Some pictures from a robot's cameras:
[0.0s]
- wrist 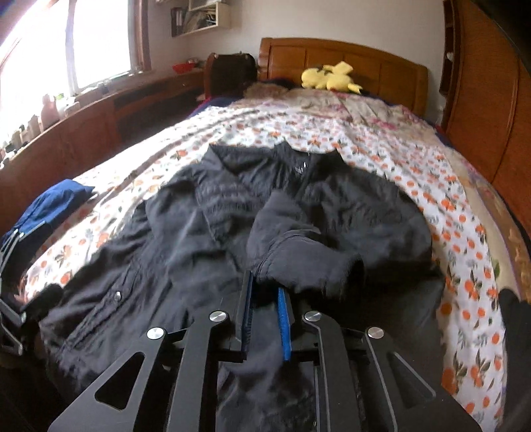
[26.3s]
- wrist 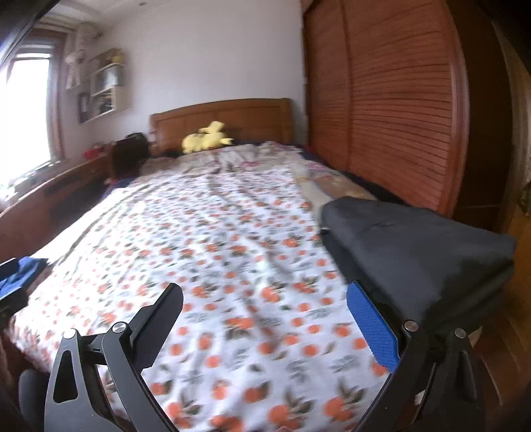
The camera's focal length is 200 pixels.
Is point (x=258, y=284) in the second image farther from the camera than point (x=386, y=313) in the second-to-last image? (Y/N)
Y

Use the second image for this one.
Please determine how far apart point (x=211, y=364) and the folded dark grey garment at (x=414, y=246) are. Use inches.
12.5 inches

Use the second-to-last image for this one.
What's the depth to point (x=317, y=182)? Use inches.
16.0 inches

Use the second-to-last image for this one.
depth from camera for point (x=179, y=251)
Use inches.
10.3 inches

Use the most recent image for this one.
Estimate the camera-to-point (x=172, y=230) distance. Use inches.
24.1 inches

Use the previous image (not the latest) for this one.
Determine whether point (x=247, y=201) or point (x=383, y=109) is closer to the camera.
Point (x=247, y=201)

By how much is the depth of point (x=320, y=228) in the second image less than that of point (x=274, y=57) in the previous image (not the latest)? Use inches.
33.9 inches

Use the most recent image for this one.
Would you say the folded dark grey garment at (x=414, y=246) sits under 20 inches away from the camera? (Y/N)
Y

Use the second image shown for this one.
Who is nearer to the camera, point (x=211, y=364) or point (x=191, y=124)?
Point (x=211, y=364)

